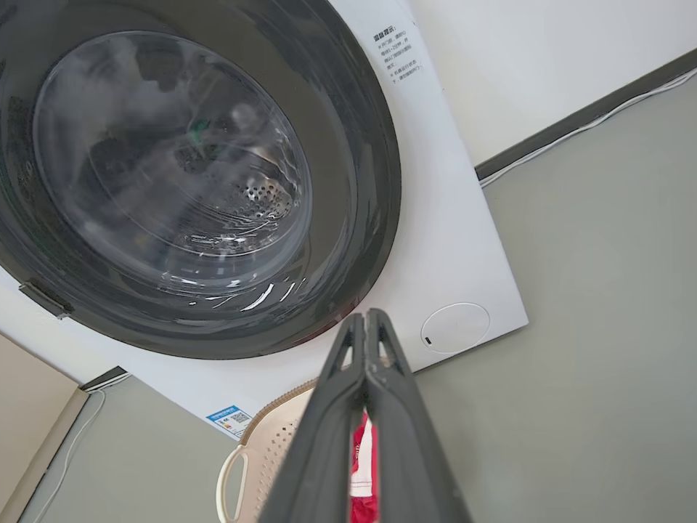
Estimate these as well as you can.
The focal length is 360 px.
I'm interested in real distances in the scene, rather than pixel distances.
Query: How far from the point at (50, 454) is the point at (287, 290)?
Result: 116.3cm
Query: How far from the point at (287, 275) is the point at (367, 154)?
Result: 18.3cm
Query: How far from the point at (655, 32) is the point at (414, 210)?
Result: 87.4cm
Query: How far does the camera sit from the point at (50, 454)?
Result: 106.6cm
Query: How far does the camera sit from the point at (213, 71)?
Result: 33.8cm
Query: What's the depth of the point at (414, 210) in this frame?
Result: 43.1cm
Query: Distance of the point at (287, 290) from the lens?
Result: 45.8cm
